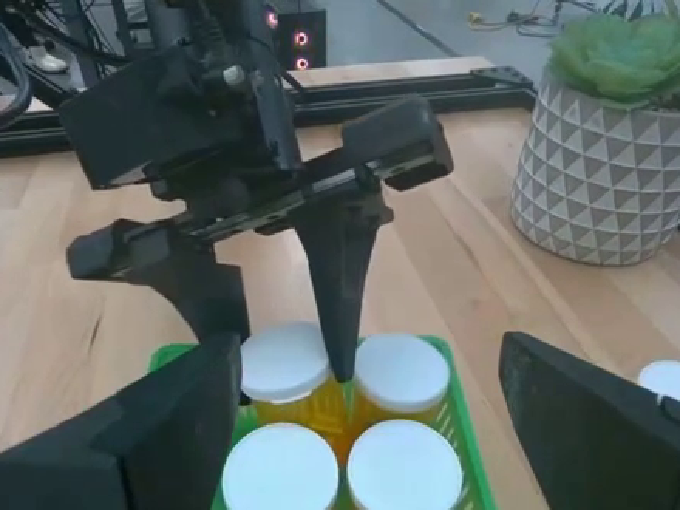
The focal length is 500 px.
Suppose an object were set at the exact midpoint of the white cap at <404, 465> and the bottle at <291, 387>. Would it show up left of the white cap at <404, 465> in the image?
yes
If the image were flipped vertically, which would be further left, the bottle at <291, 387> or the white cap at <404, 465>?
the bottle
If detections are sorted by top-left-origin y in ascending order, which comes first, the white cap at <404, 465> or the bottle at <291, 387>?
the bottle
